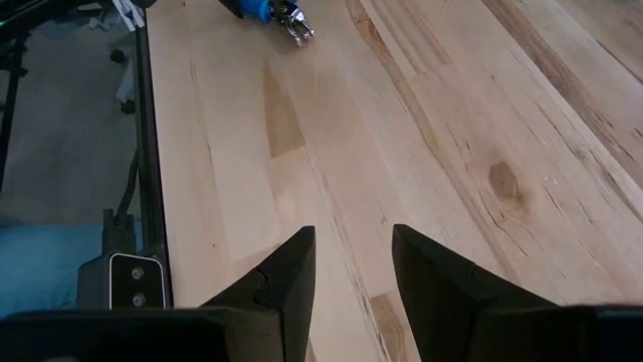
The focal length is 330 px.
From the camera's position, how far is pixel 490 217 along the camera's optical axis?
210 millimetres

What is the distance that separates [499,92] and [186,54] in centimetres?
30.8

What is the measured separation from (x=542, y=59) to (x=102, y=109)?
195.0 cm

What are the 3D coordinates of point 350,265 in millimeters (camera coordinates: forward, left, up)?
(221, -15, -57)

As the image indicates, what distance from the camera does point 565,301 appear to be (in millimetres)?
183

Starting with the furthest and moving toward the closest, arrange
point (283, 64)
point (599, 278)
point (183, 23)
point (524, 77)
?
point (183, 23) > point (283, 64) > point (524, 77) > point (599, 278)

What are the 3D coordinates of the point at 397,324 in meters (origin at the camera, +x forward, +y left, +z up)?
(0.200, -0.043, -0.088)

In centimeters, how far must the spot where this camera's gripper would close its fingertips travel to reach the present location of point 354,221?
12.3

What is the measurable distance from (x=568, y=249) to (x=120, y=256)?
0.28 metres

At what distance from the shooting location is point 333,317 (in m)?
0.21

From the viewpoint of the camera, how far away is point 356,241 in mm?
226

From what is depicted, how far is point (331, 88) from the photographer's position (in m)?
0.28

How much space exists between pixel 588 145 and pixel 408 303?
201 millimetres

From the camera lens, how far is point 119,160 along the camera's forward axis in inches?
58.51

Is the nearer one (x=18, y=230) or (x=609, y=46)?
(x=609, y=46)

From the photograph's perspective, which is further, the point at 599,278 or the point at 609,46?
the point at 609,46

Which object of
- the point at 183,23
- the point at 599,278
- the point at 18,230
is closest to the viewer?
the point at 599,278

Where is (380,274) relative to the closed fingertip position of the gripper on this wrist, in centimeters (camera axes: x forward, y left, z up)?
(10.5, -2.4, -4.2)

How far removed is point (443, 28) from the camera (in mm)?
276

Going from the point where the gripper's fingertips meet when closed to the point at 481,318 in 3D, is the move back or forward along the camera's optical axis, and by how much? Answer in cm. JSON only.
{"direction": "back", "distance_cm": 5.3}

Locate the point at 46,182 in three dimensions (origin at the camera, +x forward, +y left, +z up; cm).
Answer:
(156.4, 137.1, -0.1)

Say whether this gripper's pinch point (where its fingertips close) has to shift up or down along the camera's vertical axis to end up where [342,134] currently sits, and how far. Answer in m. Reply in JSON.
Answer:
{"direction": "up", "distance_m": 0.057}

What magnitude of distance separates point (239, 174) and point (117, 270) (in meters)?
0.11

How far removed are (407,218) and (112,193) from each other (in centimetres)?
156.8

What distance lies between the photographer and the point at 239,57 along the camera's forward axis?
325 mm

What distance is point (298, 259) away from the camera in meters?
0.08

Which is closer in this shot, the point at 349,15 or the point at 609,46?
the point at 609,46
